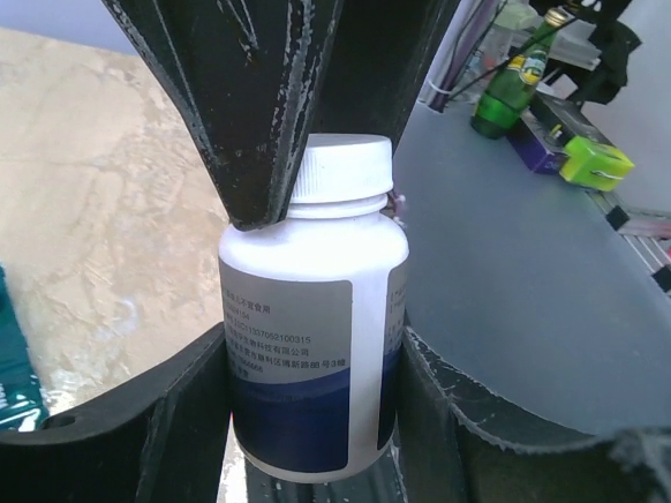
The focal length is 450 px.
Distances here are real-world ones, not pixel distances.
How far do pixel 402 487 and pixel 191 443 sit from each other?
24.3 cm

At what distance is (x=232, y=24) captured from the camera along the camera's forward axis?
0.079 meters

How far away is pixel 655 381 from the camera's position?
45.1 cm

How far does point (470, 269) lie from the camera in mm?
477

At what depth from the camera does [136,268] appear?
357 mm

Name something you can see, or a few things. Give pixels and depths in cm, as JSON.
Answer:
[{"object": "white bottle", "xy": [311, 329], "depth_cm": 10.3}]

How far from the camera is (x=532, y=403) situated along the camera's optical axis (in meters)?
0.380

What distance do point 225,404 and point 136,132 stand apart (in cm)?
41.8

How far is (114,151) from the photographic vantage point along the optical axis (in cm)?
43.7

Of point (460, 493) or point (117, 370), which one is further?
point (117, 370)

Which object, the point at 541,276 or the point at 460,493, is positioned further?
the point at 541,276

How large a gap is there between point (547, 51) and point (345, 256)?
2.203 ft

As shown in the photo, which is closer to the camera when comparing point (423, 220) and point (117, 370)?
point (117, 370)

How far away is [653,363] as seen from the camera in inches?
18.46

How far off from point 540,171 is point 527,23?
0.783 ft

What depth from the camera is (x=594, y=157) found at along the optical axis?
654 mm

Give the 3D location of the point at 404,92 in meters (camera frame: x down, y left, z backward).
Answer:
(-0.040, -0.017, -0.114)

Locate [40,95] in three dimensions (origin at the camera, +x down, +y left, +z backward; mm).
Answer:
(-159, 299, -459)
